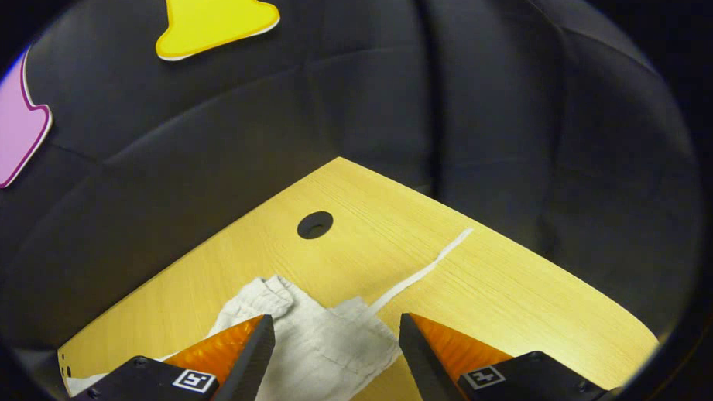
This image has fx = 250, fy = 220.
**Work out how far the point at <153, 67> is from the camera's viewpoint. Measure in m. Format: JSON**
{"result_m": 0.170}

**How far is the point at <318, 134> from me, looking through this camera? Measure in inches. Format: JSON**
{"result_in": 15.5}

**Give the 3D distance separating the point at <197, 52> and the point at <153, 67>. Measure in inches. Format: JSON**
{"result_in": 2.3}

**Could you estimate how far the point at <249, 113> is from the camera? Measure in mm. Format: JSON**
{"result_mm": 296}

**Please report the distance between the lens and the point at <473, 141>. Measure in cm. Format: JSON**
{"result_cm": 52.1}

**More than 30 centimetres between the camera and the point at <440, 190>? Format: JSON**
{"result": true}

